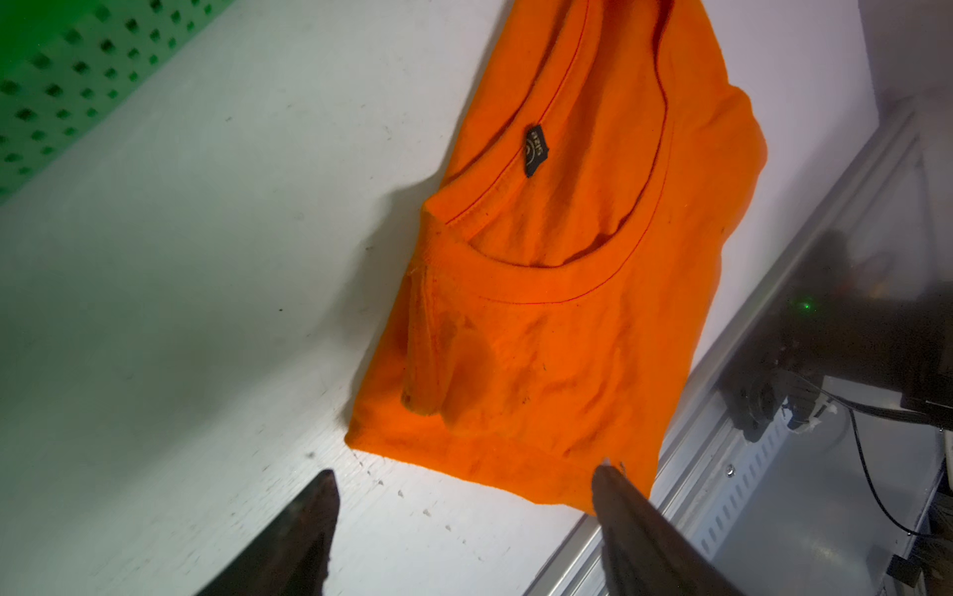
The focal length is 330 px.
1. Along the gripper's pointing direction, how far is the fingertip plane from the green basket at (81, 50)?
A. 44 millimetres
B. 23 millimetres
A
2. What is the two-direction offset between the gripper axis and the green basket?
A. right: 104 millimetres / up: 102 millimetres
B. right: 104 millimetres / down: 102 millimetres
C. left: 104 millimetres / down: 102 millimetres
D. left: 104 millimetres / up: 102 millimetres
D
